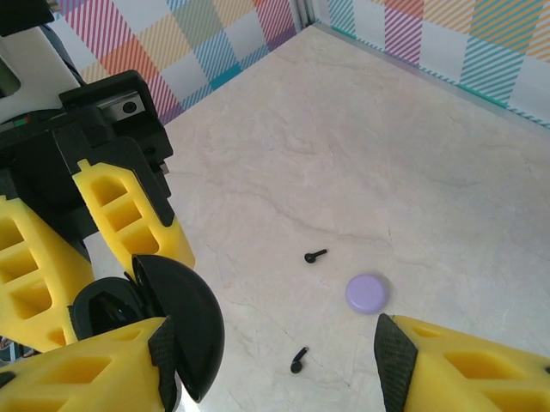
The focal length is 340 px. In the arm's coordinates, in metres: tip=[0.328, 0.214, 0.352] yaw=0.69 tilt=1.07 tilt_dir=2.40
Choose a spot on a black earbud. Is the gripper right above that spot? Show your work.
Black earbud: at (296, 366)
Where the gripper would land: (351, 407)
Gap right in the image ≈ -0.058 m
Gap up in the image ≈ 0.044 m
Image right, in the arm's axes = (cos(yaw), sin(yaw)) = (cos(0.69), sin(0.69)) = (0.771, 0.637)
Image up, in the arm's axes = (-sin(yaw), cos(yaw)) = (-0.637, 0.771)
Move = gap right × image right + gap up × image up = -0.058 × (0.771, 0.637) + 0.044 × (-0.637, 0.771) = (-0.073, -0.003) m
Target = tip + move = (0.328, 0.214) + (-0.073, -0.003) = (0.255, 0.211) m
Distance to move = √((-0.073)² + (-0.003)²) = 0.073 m
Lined up (within 0.02 m)? 0.073 ≥ 0.02, so no
